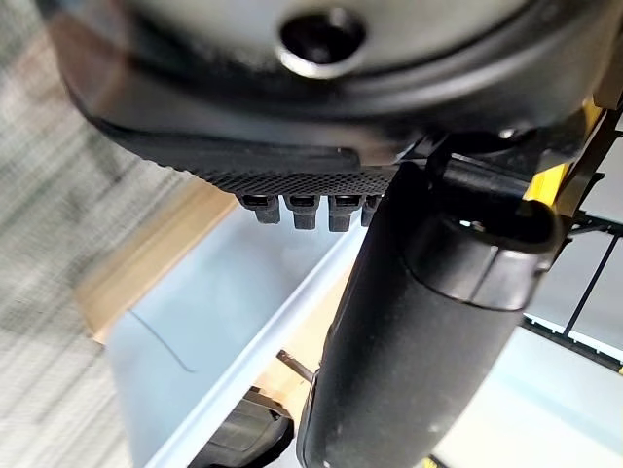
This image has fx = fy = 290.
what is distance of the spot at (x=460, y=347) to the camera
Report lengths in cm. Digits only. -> 6.1
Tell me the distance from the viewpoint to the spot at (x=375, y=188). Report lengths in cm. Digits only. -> 9.3
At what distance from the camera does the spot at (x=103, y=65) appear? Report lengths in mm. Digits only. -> 45
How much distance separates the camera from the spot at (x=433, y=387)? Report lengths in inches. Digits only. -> 2.6
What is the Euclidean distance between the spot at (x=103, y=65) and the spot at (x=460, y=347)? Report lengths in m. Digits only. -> 0.081
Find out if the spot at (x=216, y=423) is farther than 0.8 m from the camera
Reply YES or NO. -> NO
